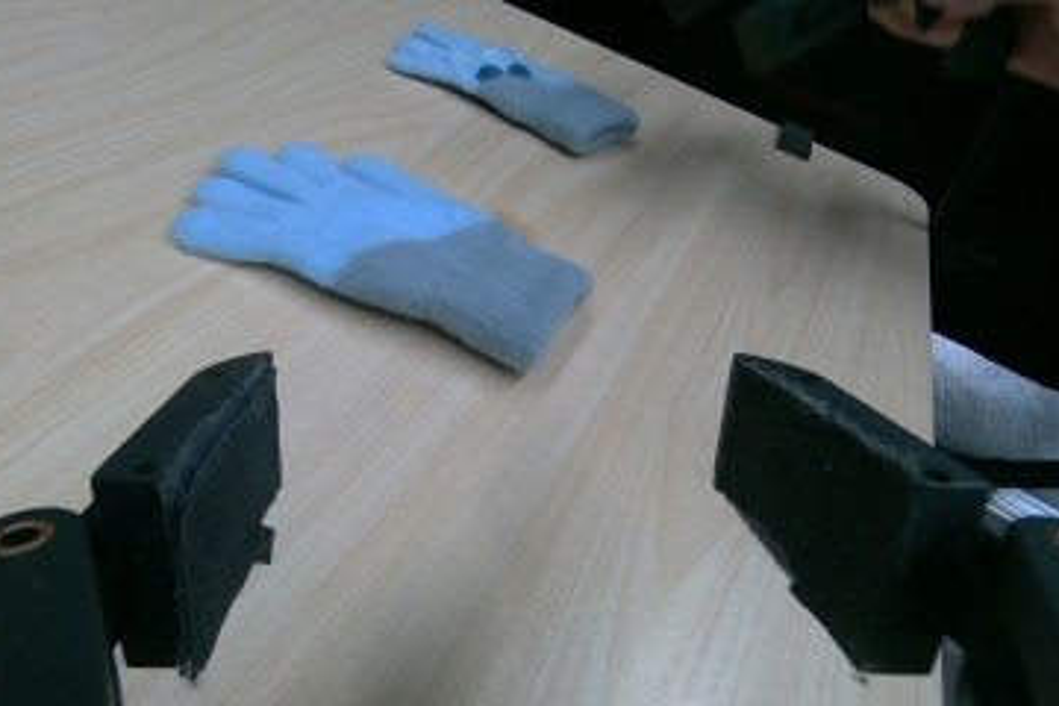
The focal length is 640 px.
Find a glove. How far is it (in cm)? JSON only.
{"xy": [342, 222], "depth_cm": 21.1}
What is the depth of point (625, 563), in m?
0.16
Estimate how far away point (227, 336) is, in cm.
18.0
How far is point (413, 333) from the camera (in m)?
0.20
